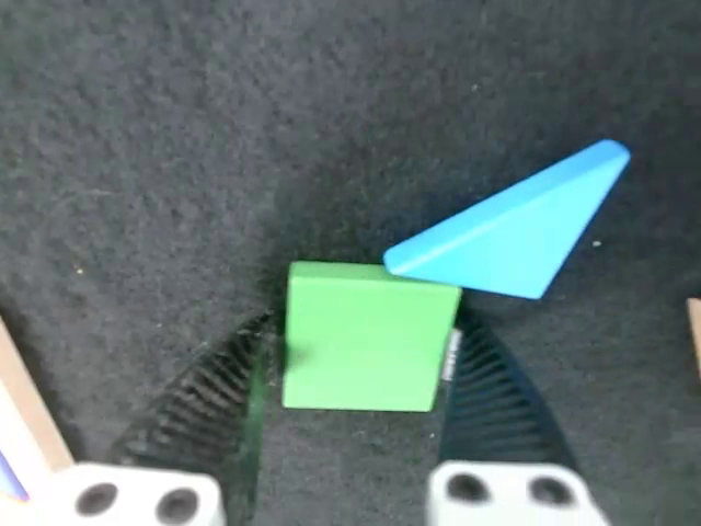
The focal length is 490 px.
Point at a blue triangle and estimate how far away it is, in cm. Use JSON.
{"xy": [505, 246], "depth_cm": 10.7}
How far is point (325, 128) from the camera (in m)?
0.10
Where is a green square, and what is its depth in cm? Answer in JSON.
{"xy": [366, 333], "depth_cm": 11.8}
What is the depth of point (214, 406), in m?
0.09
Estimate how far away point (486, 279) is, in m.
0.11
